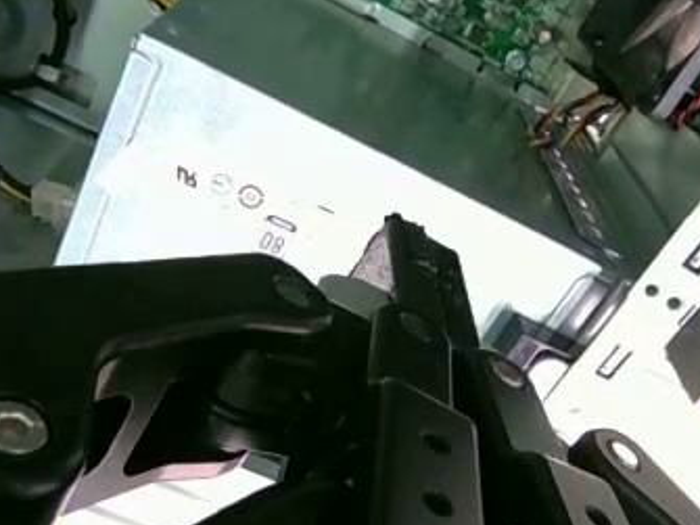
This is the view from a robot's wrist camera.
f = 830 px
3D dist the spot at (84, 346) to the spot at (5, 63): 30.8 cm
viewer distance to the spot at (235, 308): 10.4 cm
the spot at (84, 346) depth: 8.6 cm
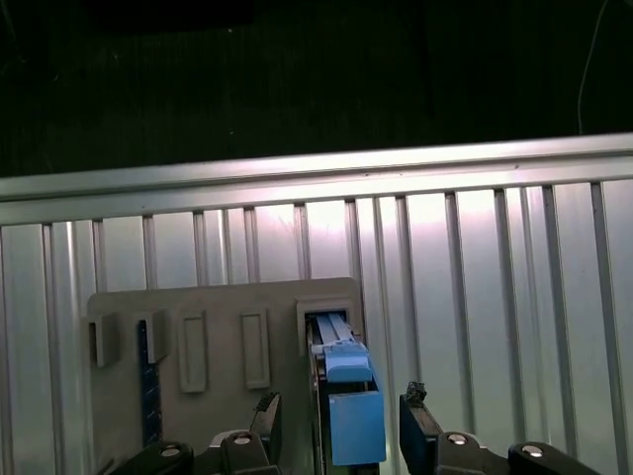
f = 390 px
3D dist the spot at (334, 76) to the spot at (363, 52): 11.1 cm
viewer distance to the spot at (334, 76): 112.6 cm
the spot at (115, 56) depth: 111.7 cm
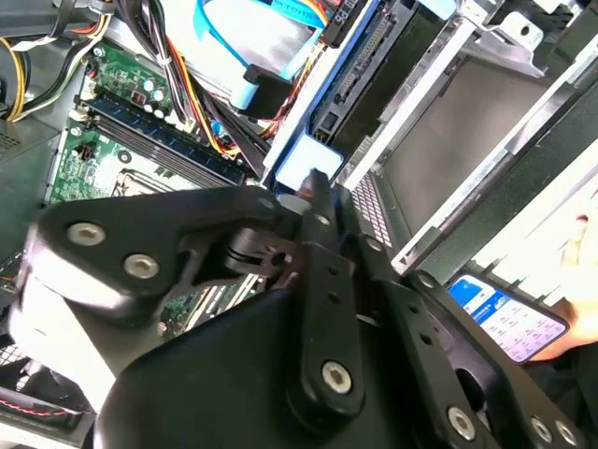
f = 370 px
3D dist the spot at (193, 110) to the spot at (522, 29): 18.8 cm
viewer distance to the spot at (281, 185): 18.3 cm
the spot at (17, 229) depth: 33.5 cm
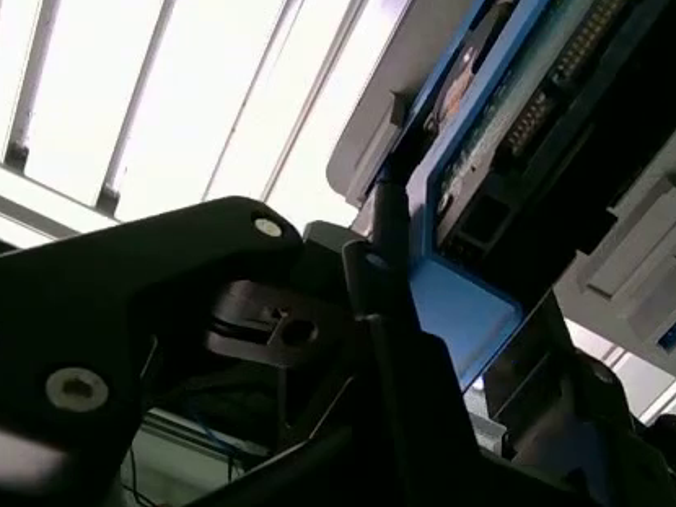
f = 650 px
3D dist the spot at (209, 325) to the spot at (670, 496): 7.2 cm
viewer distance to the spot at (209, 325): 10.3 cm
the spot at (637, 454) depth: 8.8 cm
